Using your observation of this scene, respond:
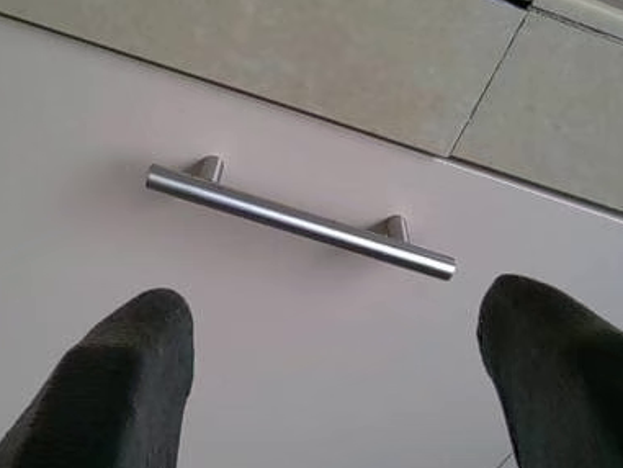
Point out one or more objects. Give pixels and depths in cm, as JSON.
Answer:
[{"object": "door handle", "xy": [300, 221], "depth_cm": 31.0}]

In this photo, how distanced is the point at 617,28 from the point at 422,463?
12.11 inches

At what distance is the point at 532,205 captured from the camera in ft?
1.094

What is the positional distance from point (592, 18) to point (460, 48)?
0.053m

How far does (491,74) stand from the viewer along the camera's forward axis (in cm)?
28.9

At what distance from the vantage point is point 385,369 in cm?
40.2

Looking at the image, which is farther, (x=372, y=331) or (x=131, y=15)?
(x=372, y=331)

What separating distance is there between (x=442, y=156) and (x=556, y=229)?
0.249ft

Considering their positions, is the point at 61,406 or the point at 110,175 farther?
the point at 110,175

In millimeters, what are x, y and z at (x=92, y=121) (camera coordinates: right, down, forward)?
(-104, -53, 311)

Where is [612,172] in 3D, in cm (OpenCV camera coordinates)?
(14.2, -2.9, 31.9)

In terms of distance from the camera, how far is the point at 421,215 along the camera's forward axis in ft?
1.109

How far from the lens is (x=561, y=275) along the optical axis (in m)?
0.361

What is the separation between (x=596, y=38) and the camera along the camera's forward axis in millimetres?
280

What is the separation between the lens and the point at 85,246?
354 mm

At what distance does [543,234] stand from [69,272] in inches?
10.12

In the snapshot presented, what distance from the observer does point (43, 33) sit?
11.30 inches

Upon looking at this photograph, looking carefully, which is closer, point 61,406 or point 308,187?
point 61,406
